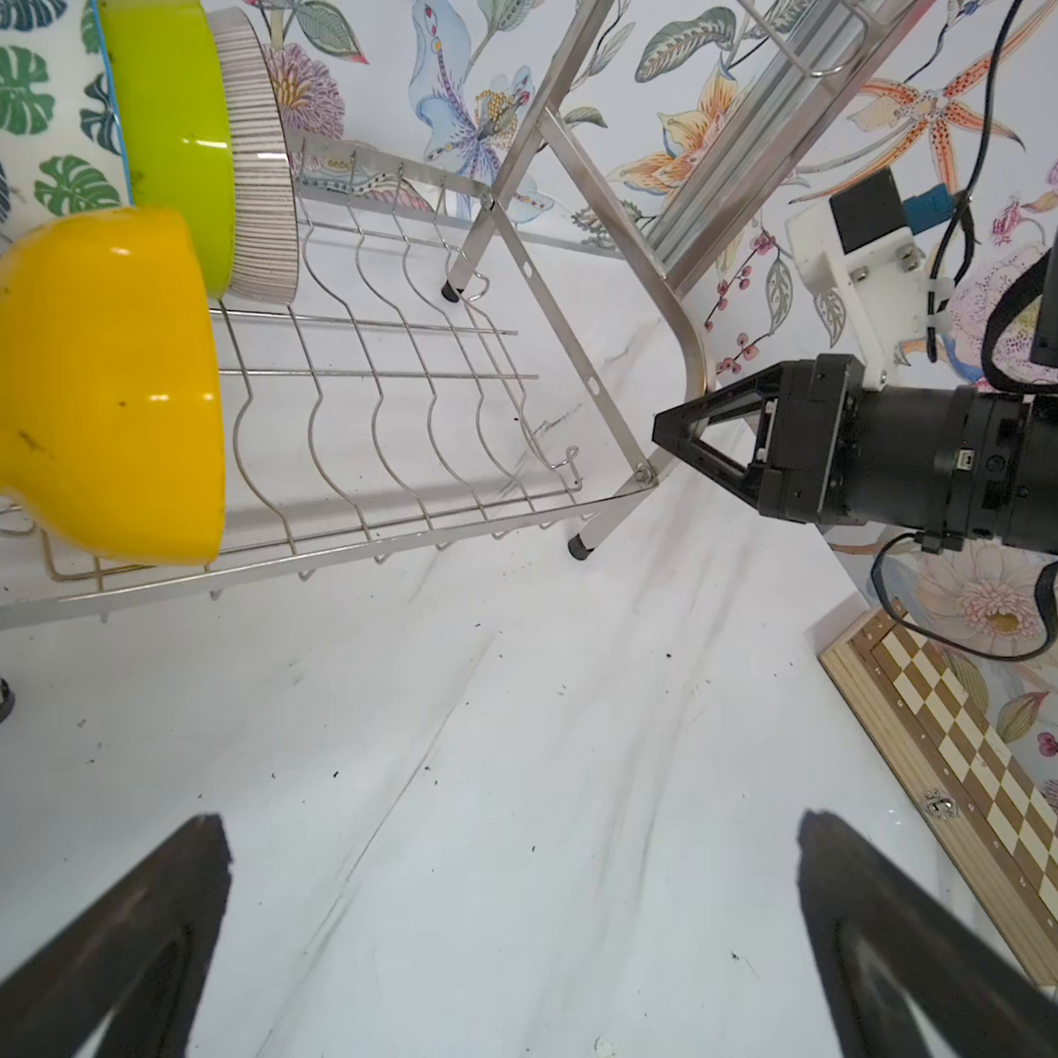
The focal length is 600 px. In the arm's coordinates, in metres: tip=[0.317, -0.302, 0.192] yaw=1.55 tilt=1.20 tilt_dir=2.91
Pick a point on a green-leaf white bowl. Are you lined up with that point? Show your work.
Green-leaf white bowl: at (3, 63)
Where the gripper would land, going straight down: (272, 960)
Error right in the picture ≈ -0.163 m
Error up in the picture ≈ 0.211 m
Picture right, in the arm's axes = (cos(yaw), sin(yaw)) = (cos(1.55), sin(1.55)) = (0.021, 1.000)
Picture up, in the arm's axes = (-sin(yaw), cos(yaw)) = (-1.000, 0.021)
Move = error right × picture right + error up × picture up = -0.163 × (0.021, 1.000) + 0.211 × (-1.000, 0.021) = (-0.214, -0.159) m
Goal = tip + move = (0.317, -0.302) + (-0.214, -0.159) = (0.103, -0.461) m
Length of the move = √((-0.214)² + (-0.159)²) = 0.267 m
Lined up (within 0.02 m)? 0.267 ≥ 0.02, so no
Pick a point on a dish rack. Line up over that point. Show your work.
Dish rack: at (397, 446)
Where the gripper would land, going straight down: (272, 960)
Error right in the picture ≈ 0.015 m
Error up in the picture ≈ 0.248 m
Picture right, in the arm's axes = (cos(yaw), sin(yaw)) = (cos(1.55), sin(1.55)) = (0.021, 1.000)
Picture up, in the arm's axes = (-sin(yaw), cos(yaw)) = (-1.000, 0.021)
Move = error right × picture right + error up × picture up = 0.015 × (0.021, 1.000) + 0.248 × (-1.000, 0.021) = (-0.248, 0.020) m
Goal = tip + move = (0.317, -0.302) + (-0.248, 0.020) = (0.069, -0.282) m
Length of the move = √((-0.248)² + 0.020²) = 0.249 m
Lined up already (within 0.02 m)? 0.249 ≥ 0.02, so no
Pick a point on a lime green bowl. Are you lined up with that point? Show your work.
Lime green bowl: at (162, 53)
Where the gripper would land, going straight down: (272, 960)
Error right in the picture ≈ -0.128 m
Error up in the picture ≈ 0.241 m
Picture right, in the arm's axes = (cos(yaw), sin(yaw)) = (cos(1.55), sin(1.55)) = (0.021, 1.000)
Picture up, in the arm's axes = (-sin(yaw), cos(yaw)) = (-1.000, 0.021)
Move = error right × picture right + error up × picture up = -0.128 × (0.021, 1.000) + 0.241 × (-1.000, 0.021) = (-0.244, -0.123) m
Goal = tip + move = (0.317, -0.302) + (-0.244, -0.123) = (0.073, -0.425) m
Length of the move = √((-0.244)² + (-0.123)²) = 0.273 m
Lined up (within 0.02 m)? 0.273 ≥ 0.02, so no
